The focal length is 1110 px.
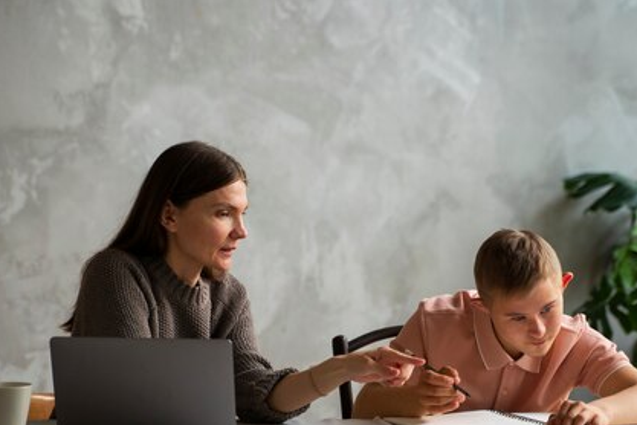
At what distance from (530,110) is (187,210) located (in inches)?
77.8

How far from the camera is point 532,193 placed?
151 inches

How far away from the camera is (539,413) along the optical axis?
205cm

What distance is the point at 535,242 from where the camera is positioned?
2.02 metres

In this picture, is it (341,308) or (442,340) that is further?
(341,308)

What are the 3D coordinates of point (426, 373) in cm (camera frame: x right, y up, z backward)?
(19, -28, -190)

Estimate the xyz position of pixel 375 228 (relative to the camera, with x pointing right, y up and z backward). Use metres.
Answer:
(0.19, -0.05, -3.77)

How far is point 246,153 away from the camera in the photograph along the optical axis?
12.1ft

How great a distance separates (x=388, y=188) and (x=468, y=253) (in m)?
0.36

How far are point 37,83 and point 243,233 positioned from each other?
1656 millimetres

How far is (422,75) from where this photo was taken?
3794mm

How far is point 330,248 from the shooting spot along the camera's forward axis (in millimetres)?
3740

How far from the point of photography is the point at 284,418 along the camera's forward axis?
1.98 metres

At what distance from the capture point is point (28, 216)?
357 cm

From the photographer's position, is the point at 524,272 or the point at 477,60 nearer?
the point at 524,272

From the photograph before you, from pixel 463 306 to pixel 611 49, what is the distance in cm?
197

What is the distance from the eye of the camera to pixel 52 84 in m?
3.59

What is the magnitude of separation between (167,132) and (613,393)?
1979 mm

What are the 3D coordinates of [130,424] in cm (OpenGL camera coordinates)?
(-28, -31, -163)

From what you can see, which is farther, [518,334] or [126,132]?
[126,132]

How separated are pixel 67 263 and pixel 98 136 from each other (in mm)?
421
